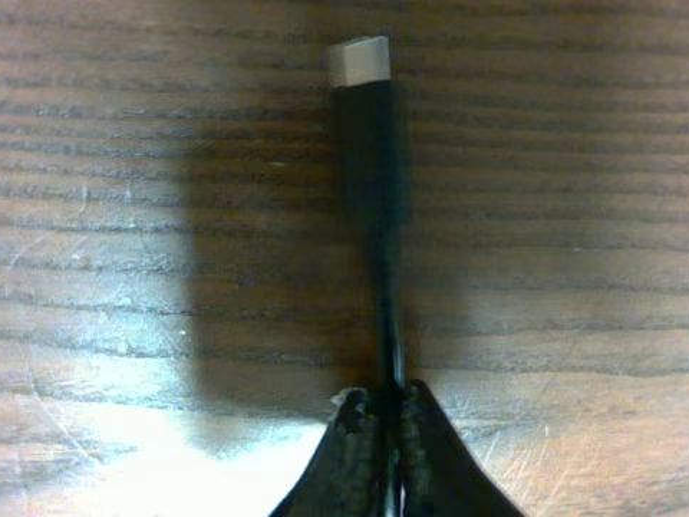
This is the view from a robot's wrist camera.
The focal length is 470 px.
From where this photo was taken, how far away is the surface at <269, 480> (millimeters)?
99 millimetres
Is it more than 210 millimetres from the camera to the surface at <668, 313>?
No
Depth to the surface at <142, 152>, please. I need it in millimeters.
78 millimetres
I want to know how far the surface at <406, 374> is from the camera. I need it in millimeters.
92 millimetres
Distance of the surface at <566, 404> from the lens (millimeters)?
97 millimetres
What's the camera depth reading for the surface at <131, 342> (millimeters)?
88 millimetres
Depth to the surface at <171, 184>, please. I need it in millimeters.
80 millimetres
